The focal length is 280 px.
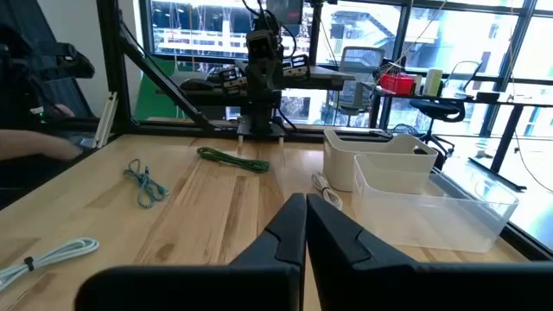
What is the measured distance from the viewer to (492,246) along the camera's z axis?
39.0 centimetres

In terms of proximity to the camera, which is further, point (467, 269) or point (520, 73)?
point (520, 73)

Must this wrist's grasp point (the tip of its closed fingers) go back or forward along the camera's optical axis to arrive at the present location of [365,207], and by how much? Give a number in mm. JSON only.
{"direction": "forward", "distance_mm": 270}

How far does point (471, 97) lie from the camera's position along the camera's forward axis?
2373 mm

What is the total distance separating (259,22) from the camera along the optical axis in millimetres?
590

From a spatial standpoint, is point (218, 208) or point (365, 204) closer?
point (365, 204)

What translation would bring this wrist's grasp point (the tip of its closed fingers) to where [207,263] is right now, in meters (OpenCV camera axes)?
(-0.097, 0.107, 0.217)

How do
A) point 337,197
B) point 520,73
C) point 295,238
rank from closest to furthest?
point 295,238, point 337,197, point 520,73

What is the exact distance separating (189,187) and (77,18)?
251.9 cm

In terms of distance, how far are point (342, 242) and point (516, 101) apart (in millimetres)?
3083

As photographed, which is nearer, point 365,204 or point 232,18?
point 365,204

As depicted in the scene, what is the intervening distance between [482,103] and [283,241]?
2923 millimetres

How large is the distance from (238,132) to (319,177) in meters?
0.288

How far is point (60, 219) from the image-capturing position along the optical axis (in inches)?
14.90

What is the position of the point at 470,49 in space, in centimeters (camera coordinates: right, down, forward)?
(248.2, -139.4, 365.5)

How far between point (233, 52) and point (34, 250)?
11.175 feet

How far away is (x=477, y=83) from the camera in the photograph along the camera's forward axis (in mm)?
3873

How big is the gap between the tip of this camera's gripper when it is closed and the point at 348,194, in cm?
41.7

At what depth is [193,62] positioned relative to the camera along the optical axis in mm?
3415

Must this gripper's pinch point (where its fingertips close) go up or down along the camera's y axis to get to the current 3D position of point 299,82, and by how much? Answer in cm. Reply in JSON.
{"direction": "up", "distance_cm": 17.0}

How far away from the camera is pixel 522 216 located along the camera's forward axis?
212.0 centimetres

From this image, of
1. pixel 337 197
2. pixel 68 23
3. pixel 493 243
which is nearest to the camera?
pixel 493 243

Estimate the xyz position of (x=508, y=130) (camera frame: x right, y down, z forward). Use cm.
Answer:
(227.7, -24.7, 278.9)

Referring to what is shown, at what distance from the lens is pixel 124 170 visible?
521 millimetres

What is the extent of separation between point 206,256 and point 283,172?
27.5cm

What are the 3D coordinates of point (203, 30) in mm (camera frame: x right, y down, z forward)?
(-935, -1486, 3319)

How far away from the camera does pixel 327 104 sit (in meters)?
3.247
